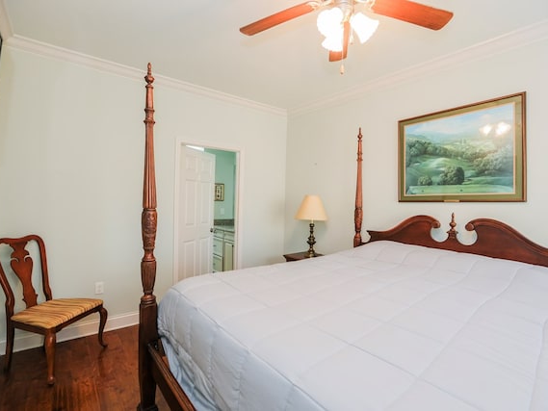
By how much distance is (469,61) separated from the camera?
2.22 m

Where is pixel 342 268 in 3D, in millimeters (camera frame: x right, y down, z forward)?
(485, 443, 1984)

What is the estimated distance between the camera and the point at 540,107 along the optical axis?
1.89 m

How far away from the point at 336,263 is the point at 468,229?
107cm

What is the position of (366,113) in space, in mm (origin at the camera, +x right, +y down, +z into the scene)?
(986, -983, 2975)

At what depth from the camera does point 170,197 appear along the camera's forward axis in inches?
121

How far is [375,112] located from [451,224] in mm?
1359

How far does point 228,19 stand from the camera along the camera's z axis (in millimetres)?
1988

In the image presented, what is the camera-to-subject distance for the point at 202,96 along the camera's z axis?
3230mm

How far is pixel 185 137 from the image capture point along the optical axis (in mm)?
3131

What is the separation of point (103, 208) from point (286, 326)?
7.73ft

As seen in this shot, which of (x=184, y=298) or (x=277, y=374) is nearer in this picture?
(x=277, y=374)

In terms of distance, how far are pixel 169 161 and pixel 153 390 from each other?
2096 mm

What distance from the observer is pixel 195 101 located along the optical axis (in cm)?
319

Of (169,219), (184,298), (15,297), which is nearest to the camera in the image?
(184,298)

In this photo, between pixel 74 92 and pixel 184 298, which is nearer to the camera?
pixel 184 298

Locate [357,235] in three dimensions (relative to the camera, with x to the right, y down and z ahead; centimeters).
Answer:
(85, 30, 285)

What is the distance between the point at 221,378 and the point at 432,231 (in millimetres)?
2125

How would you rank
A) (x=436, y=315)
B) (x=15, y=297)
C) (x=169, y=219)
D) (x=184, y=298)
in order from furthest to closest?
(x=169, y=219) > (x=15, y=297) > (x=184, y=298) > (x=436, y=315)

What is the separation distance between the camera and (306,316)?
3.77ft

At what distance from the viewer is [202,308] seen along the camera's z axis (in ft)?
4.24

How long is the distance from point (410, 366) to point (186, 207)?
2.91 m

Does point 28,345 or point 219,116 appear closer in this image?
point 28,345
